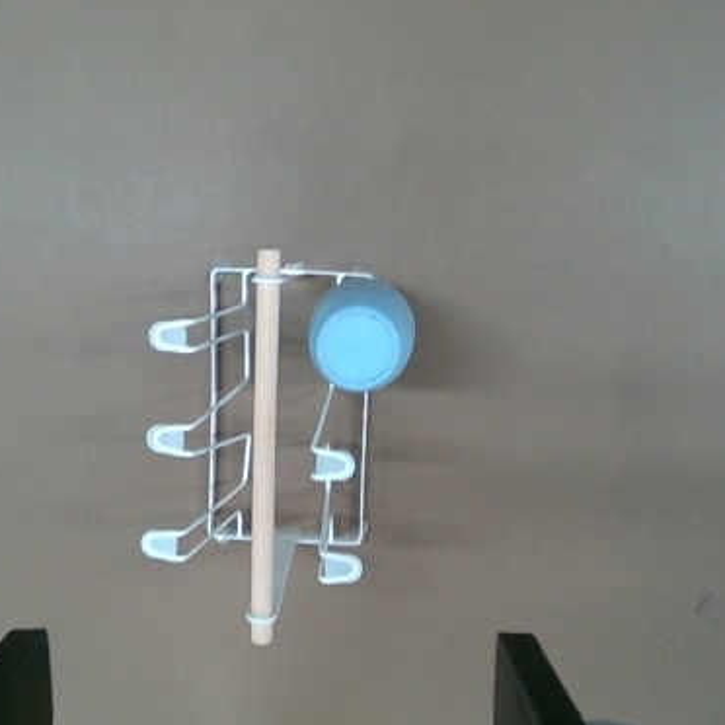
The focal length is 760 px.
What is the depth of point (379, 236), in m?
0.609
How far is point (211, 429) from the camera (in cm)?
64.0
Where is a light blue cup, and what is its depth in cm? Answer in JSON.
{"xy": [363, 336], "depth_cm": 46.2}
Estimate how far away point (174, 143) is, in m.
0.606
